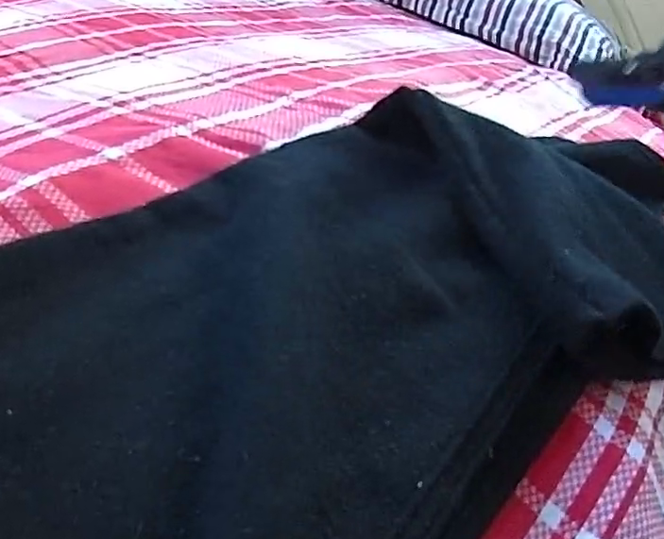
Q: Let me know the depth of point (x=372, y=49). I need it in metres. Number only.
A: 0.487
Q: Let me know the depth of point (x=392, y=506). I need it in metres. Number only.
A: 0.128
Q: Let me know the depth of point (x=401, y=205). I need it in metres. Number only.
A: 0.216
Q: Let me know the depth of point (x=62, y=381). I need it in metres. Number only.
A: 0.126
Q: Let me know the depth of point (x=409, y=490). I need it in metres. Number only.
A: 0.133
Q: Let me know the depth of point (x=556, y=397). I need it in metres. Number only.
A: 0.176
